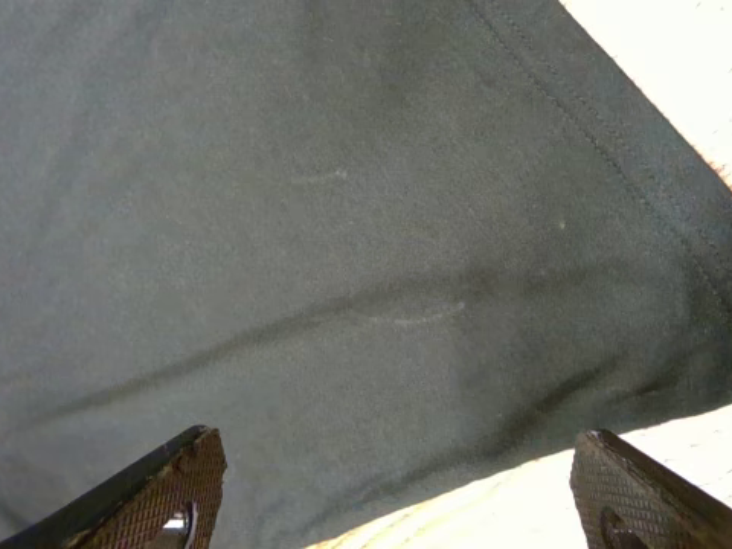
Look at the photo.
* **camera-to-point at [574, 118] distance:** 149 mm
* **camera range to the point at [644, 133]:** 140 mm
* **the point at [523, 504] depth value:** 186 mm
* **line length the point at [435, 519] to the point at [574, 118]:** 167 mm
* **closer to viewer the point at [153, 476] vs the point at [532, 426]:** The point at [153, 476]
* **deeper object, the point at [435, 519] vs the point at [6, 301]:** The point at [6, 301]
